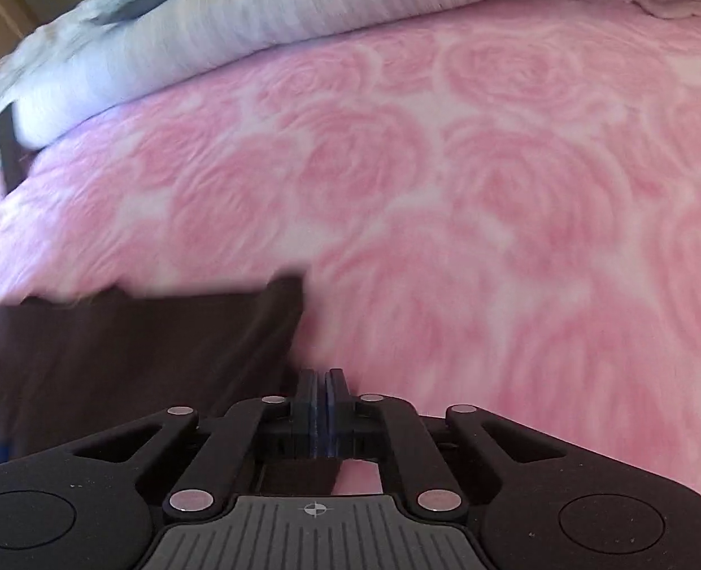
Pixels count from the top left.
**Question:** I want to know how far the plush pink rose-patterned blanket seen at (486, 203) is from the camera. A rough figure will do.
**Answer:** 0.23 meters

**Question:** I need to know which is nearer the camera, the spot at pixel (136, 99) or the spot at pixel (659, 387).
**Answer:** the spot at pixel (659, 387)

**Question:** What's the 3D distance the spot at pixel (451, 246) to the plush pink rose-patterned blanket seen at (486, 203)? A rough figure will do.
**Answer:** 0.04 meters

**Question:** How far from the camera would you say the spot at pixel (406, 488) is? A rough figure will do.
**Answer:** 0.06 meters

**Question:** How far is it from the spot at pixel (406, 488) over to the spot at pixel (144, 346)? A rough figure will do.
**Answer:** 0.23 meters

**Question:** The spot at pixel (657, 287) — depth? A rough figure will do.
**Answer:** 0.18 meters

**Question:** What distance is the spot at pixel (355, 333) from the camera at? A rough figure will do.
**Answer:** 0.22 meters

